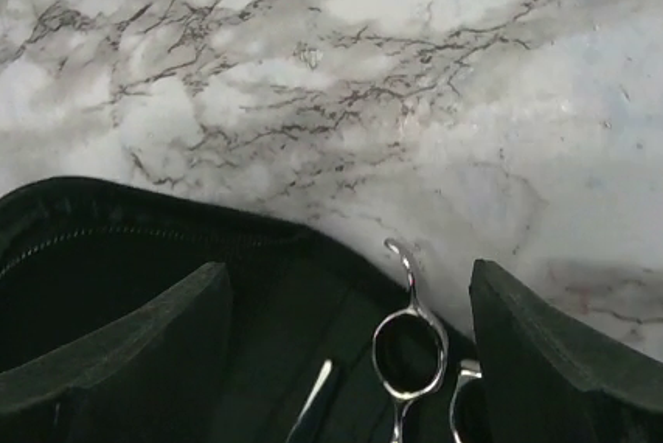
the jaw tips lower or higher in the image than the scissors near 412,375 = higher
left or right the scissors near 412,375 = right
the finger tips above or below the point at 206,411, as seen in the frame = above
